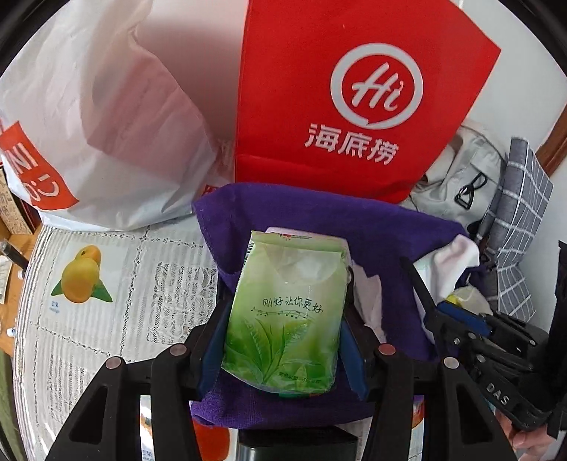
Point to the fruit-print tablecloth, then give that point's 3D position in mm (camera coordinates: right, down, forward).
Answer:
[99, 286], at (-182, 51, 166)

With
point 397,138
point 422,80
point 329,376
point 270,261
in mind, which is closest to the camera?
point 329,376

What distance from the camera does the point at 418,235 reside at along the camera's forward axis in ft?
0.892

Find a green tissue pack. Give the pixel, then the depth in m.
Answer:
(285, 316), 0.095 m

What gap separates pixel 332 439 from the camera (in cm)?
10.1

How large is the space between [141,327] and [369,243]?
0.833 ft

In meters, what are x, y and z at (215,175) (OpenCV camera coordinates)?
(-0.077, -0.062, 0.245)

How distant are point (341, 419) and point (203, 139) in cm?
27.0

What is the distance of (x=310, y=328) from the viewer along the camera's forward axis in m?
0.093

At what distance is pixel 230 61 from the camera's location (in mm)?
212

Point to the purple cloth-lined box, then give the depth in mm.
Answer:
(360, 219), 251 mm

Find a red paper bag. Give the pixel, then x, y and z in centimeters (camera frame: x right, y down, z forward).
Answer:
(341, 99), at (4.8, -11.1, 16.7)

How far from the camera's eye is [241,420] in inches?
4.43

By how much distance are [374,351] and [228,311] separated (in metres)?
0.067

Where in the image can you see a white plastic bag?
(99,118)

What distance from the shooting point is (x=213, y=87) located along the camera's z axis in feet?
0.777

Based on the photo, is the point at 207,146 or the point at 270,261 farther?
the point at 207,146

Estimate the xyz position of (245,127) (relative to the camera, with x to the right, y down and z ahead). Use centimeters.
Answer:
(-3.5, -9.6, 19.6)

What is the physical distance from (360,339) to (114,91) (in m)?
0.179

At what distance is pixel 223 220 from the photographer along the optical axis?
0.191 m

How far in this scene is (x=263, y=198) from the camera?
0.726 ft

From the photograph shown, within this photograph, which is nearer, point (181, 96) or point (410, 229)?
point (181, 96)
